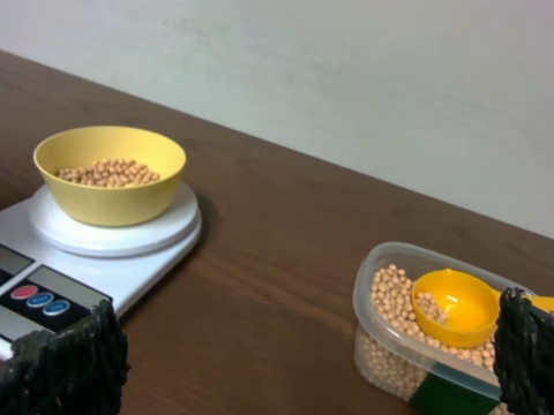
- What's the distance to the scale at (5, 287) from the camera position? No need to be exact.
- Approx. 11 in
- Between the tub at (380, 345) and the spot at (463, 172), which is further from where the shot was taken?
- The spot at (463, 172)
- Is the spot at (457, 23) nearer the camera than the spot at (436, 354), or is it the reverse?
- The spot at (436, 354)
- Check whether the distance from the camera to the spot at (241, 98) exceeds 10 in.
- Yes
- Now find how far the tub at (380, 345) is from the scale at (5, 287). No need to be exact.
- Approx. 10 in
